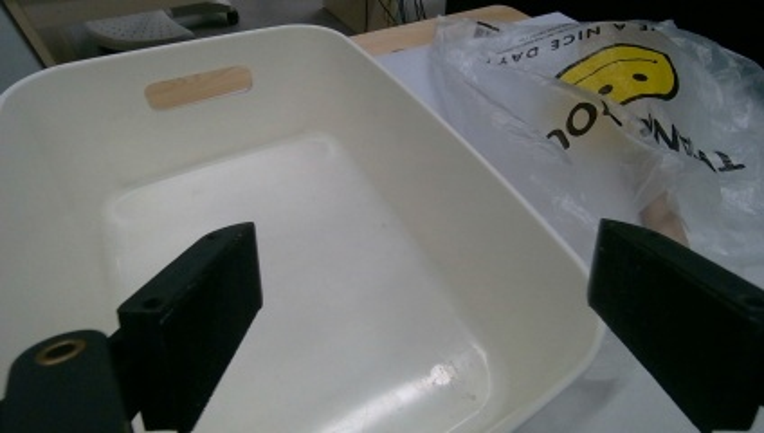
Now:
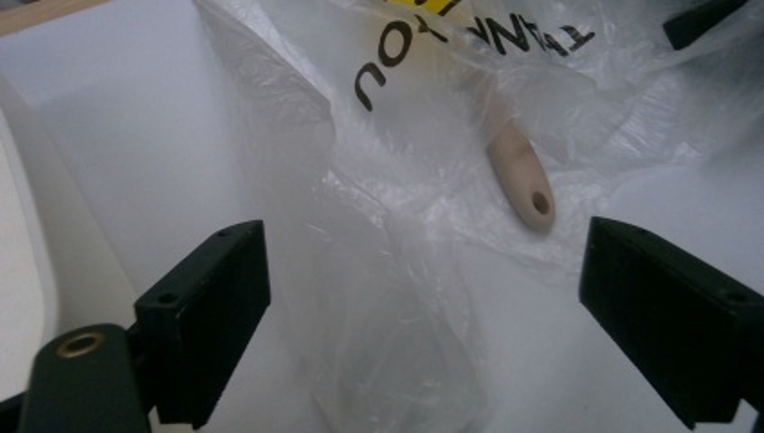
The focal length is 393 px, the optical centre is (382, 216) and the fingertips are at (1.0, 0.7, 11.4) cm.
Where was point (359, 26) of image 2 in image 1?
[553, 100]
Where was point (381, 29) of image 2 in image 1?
[571, 106]
